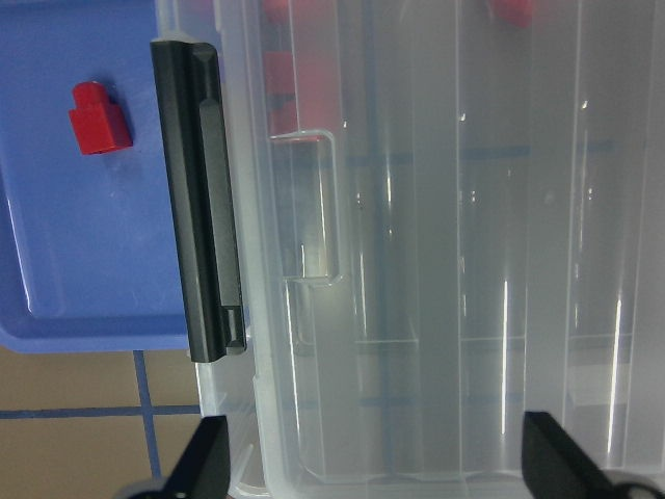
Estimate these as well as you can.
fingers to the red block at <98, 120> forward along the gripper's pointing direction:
10.2 inches
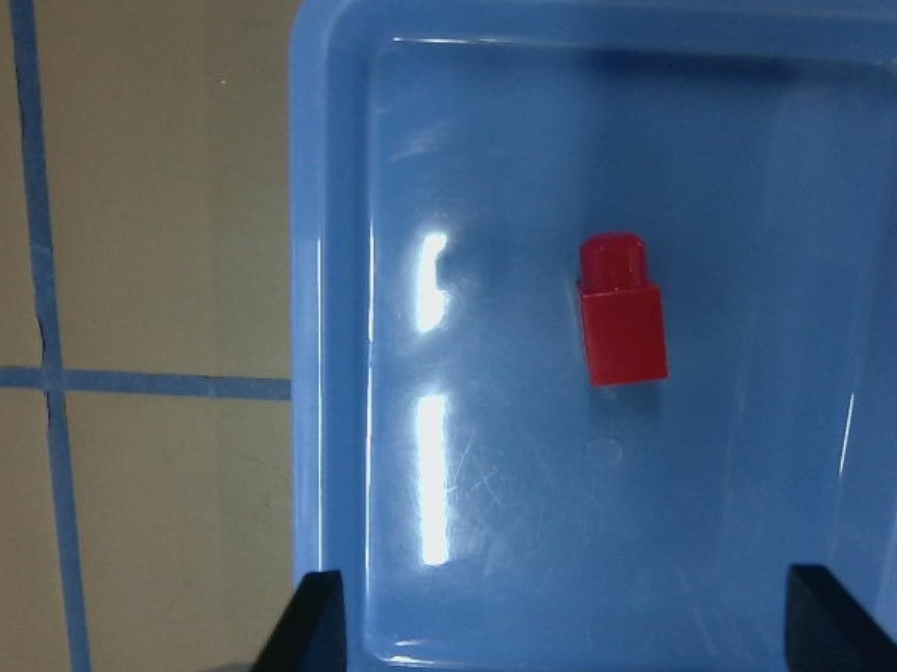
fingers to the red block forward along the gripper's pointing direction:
4.7 inches
